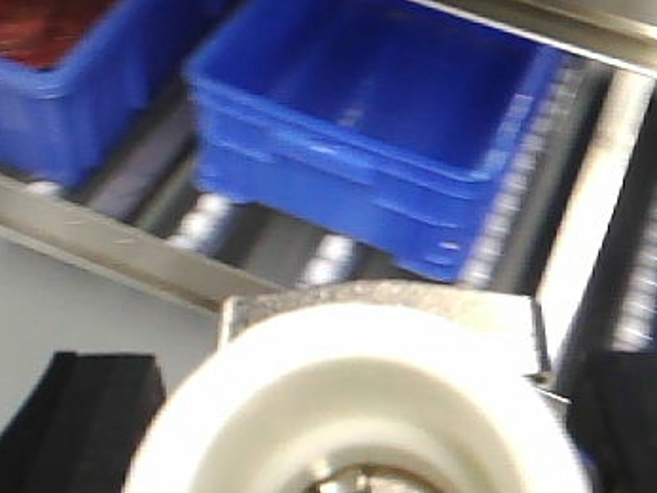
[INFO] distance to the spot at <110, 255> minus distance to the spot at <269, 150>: 6.7 in
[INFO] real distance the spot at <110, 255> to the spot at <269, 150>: 11.0 in
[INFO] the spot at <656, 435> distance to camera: 4.1 in
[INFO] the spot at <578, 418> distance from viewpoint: 4.6 in
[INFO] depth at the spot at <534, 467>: 4.1 in
